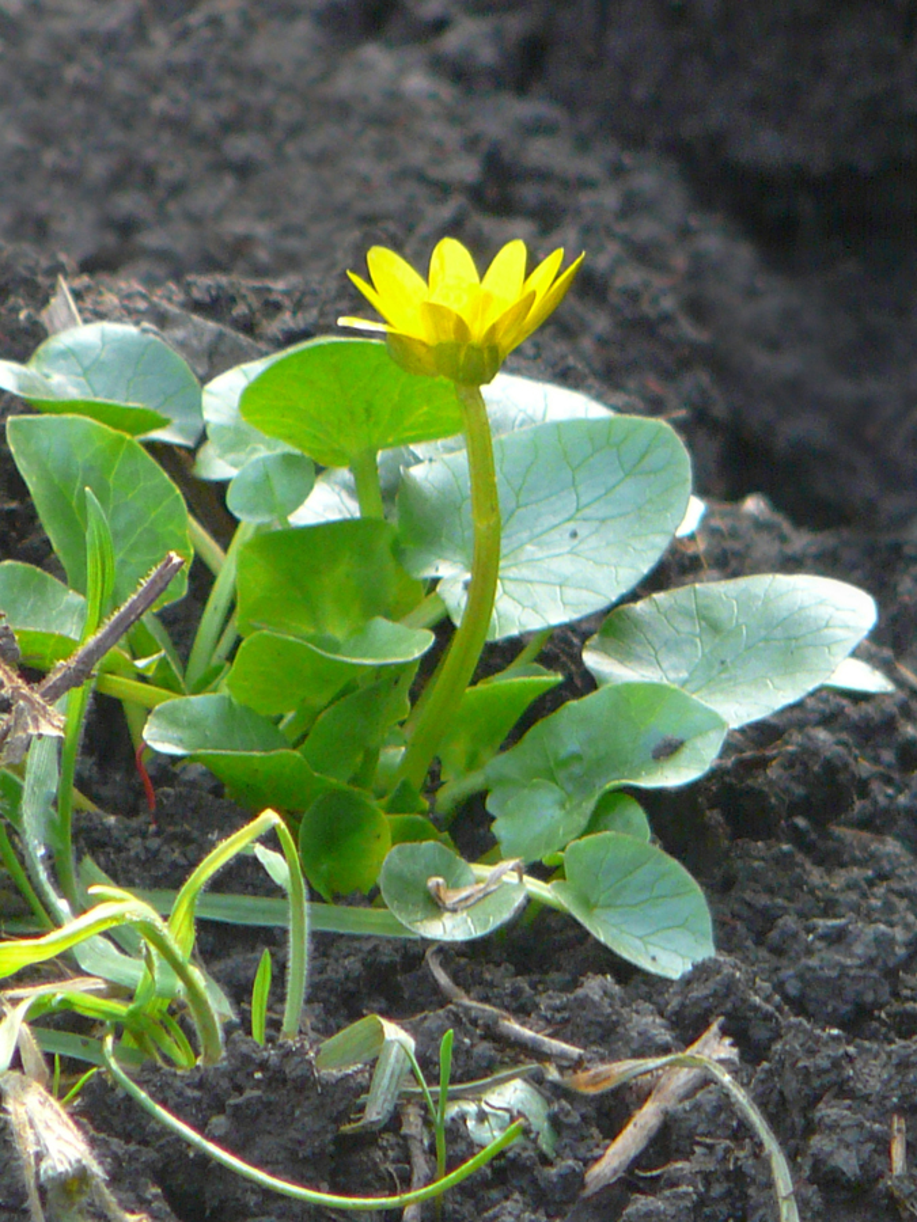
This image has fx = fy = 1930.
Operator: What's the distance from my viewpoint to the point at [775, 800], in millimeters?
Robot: about 278 mm
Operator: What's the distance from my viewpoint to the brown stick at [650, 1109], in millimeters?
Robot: about 228 mm
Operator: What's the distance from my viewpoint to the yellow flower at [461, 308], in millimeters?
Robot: about 225 mm
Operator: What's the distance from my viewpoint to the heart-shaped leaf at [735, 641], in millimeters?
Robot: about 265 mm
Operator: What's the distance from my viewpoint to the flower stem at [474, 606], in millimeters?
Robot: about 244 mm
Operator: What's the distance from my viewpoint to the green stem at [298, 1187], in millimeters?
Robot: about 214 mm
